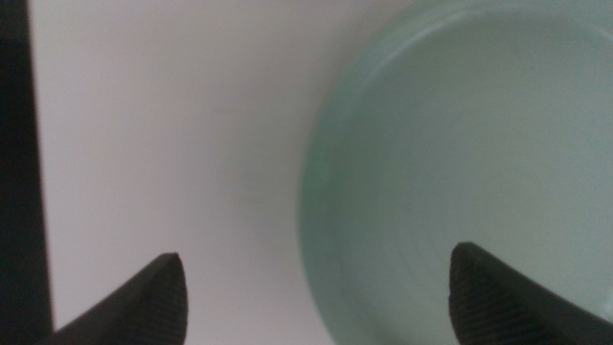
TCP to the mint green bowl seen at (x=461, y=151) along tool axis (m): 0.073
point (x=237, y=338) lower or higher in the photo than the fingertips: lower
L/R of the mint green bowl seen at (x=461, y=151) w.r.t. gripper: right
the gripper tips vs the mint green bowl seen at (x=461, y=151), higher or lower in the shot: lower
